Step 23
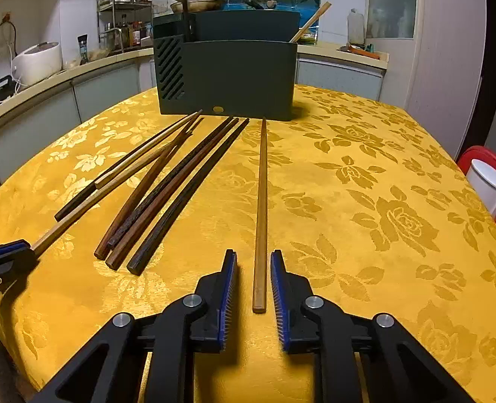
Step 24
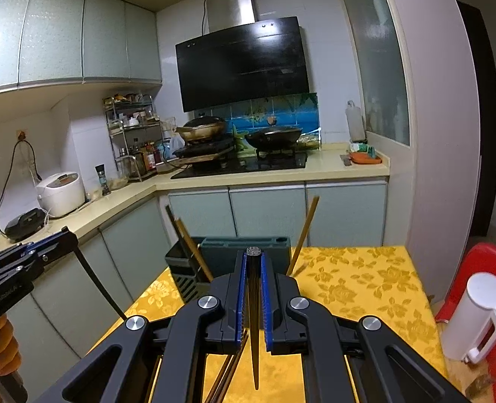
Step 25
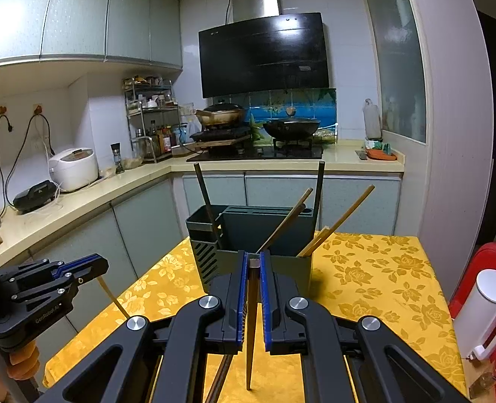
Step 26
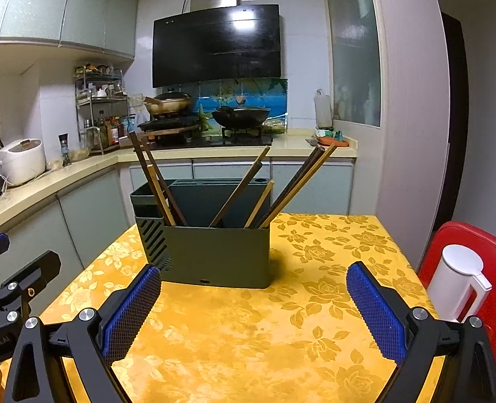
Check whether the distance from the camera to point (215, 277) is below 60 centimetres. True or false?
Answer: True.
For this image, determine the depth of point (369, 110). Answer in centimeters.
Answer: About 78.7 centimetres.
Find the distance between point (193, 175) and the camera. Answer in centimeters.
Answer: About 107.5 centimetres.
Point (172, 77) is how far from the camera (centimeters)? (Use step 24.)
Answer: About 151.9 centimetres.
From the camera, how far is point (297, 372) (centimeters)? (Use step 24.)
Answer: About 28.4 centimetres.
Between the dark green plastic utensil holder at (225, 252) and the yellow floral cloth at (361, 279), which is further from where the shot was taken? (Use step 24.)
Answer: The yellow floral cloth.
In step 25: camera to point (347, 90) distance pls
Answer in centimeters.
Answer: About 128.1 centimetres.
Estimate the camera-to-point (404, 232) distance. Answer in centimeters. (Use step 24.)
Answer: About 71.9 centimetres.
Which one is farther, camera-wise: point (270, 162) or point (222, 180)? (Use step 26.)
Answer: Point (270, 162).
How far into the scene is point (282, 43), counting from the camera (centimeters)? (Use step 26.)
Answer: About 125.9 centimetres.
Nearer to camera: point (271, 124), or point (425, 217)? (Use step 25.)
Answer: Point (425, 217).
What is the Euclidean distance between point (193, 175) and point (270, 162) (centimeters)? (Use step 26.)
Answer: About 37.0 centimetres.
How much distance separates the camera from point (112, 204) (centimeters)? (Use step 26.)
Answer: About 106.6 centimetres.
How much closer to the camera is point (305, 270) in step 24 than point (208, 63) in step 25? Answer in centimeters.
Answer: 83.5 centimetres.
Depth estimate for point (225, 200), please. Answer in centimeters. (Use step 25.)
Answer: About 120.0 centimetres.
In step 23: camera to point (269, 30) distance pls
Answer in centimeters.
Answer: About 26.3 centimetres.
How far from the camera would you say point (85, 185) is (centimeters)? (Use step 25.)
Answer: About 100.1 centimetres.
